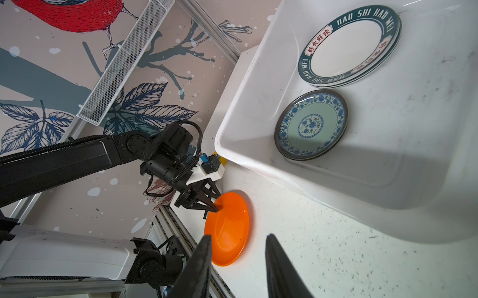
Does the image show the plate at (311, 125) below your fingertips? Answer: no
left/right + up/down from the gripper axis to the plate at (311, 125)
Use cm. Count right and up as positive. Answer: [+15.7, -3.4]
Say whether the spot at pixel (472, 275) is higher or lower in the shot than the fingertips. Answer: lower
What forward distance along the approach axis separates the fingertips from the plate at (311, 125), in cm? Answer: 27.1
